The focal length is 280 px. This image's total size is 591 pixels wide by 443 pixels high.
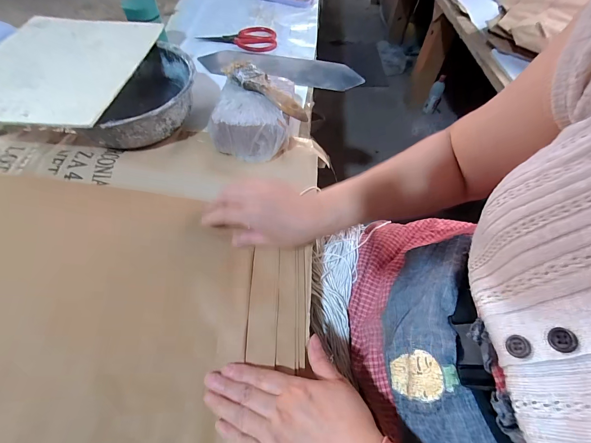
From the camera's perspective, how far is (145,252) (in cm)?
31.5

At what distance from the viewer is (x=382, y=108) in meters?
1.76

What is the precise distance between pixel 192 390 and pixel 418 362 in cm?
21.1

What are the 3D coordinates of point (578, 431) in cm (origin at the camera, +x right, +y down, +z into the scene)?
(14.4, 10.7, 14.3)

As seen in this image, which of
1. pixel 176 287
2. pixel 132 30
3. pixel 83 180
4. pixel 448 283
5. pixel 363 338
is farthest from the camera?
pixel 132 30

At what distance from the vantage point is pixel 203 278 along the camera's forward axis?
321mm

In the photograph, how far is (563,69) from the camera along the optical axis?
0.632ft

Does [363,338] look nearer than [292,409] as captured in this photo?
No

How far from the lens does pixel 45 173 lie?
16.00 inches

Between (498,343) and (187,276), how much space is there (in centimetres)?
28.9

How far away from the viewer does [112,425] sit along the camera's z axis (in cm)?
23.1

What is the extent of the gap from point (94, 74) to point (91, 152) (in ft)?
0.38

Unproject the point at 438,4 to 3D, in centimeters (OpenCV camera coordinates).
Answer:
(57.6, -87.6, 113.1)

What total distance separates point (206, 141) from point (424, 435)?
1.516ft

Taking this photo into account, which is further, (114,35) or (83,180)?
(114,35)

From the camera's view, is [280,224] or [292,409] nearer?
[292,409]

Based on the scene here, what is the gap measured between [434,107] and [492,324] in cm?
157.3

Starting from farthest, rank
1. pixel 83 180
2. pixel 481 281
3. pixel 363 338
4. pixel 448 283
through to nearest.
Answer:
pixel 83 180 > pixel 363 338 > pixel 448 283 > pixel 481 281

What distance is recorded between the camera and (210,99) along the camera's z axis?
0.54m

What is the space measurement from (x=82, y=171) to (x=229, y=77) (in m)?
0.26

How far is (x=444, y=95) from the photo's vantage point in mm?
1448

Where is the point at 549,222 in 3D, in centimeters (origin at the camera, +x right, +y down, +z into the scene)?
(15.5, 0.1, 17.1)

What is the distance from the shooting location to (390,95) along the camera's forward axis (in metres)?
1.77
